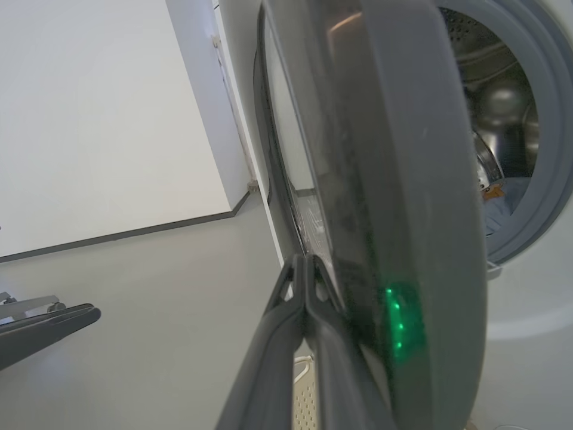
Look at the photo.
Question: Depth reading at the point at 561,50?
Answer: 195 millimeters

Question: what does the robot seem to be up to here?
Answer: opening or closing the washer door

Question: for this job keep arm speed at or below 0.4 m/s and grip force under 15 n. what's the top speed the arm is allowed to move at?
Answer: 0.4 m/s

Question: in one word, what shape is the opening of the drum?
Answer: round

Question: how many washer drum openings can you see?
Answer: there's just one drum opening in view.

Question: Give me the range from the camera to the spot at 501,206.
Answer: 399 millimeters

